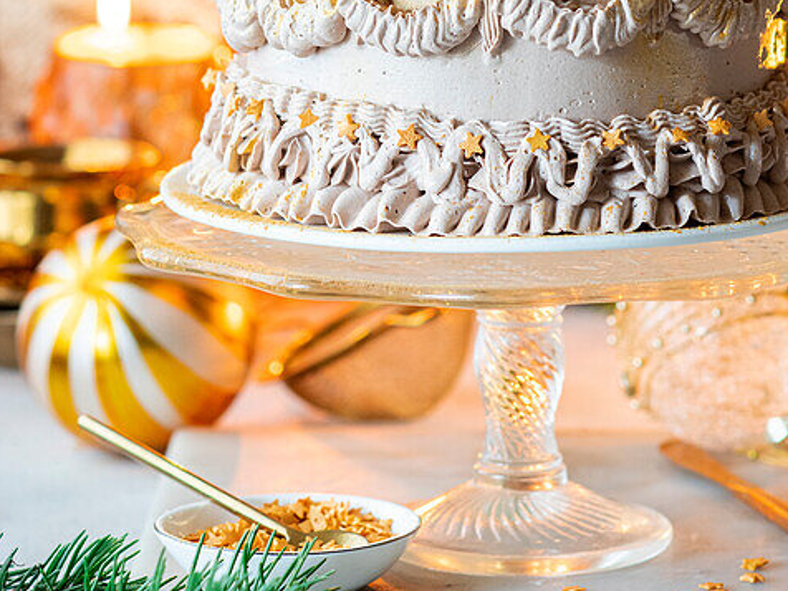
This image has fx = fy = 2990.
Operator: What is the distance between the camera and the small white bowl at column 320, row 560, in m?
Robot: 0.860 m from the camera.
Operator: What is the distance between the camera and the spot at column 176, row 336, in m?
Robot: 1.014 m from the camera.
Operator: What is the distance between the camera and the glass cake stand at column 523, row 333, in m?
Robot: 0.940 m from the camera.
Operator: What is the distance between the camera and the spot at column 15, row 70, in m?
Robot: 1.374 m from the camera.
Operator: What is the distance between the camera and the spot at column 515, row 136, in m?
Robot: 0.855 m from the camera.
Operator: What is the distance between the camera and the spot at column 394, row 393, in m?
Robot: 1.049 m from the camera.
